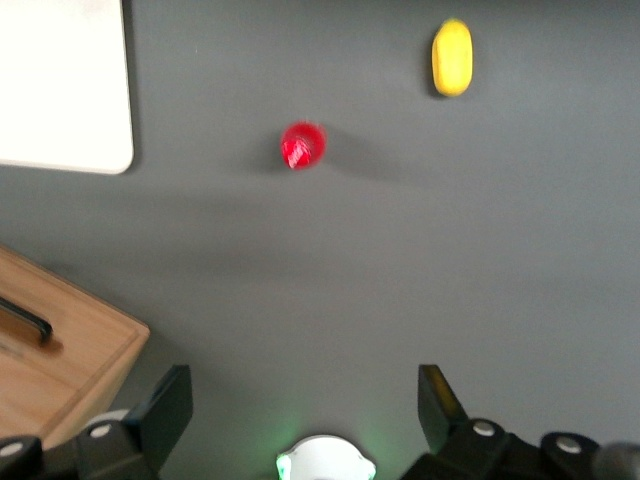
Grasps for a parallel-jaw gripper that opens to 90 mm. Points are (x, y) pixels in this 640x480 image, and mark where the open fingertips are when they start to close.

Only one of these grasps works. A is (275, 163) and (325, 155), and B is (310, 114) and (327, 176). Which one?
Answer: A

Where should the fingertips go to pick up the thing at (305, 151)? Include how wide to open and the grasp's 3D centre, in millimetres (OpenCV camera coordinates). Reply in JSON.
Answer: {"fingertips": [[289, 119], [320, 177]], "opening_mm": 67, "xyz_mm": [-20, -95, 399]}

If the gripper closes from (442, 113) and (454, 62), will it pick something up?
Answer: No

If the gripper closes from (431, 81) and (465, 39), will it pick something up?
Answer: No

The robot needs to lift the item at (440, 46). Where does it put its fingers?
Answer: [[423, 62], [473, 58]]

